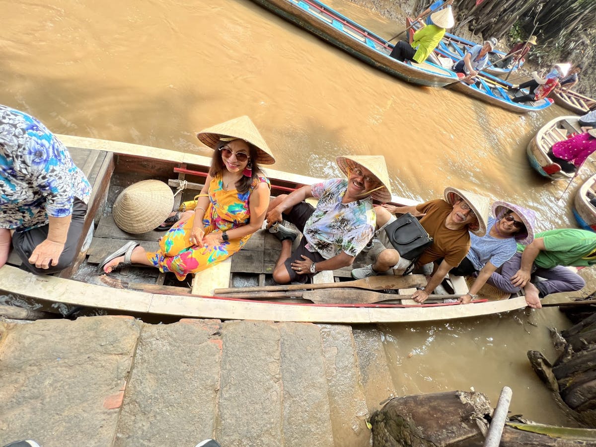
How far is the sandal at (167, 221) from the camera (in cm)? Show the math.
Edge pixels: (159, 231), (180, 211)
Actual size ~ 27.9 cm
Apparent size = sqrt((180 - 159)**2 + (231 - 211)**2) = 29 px
Focal length ~ 290 px
Depth = focal length * actual size / apparent size = 290 * 27.9 / 29 = 279.0 cm
